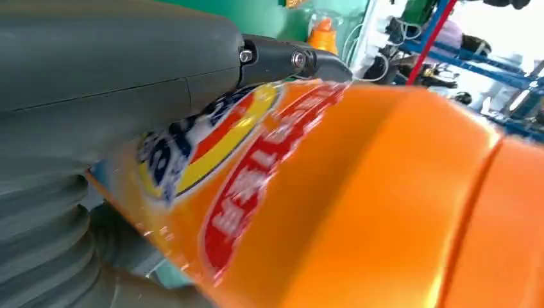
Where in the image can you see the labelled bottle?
[360, 192]

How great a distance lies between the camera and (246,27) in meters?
0.383
